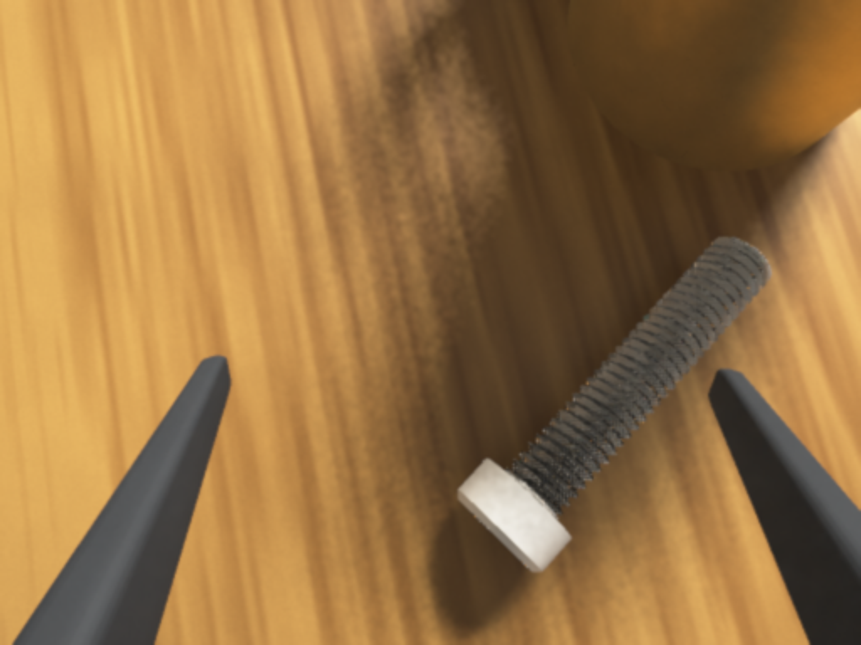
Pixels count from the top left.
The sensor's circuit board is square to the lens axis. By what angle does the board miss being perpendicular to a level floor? About 79 degrees
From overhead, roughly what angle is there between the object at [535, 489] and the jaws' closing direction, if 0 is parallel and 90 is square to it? About 47 degrees
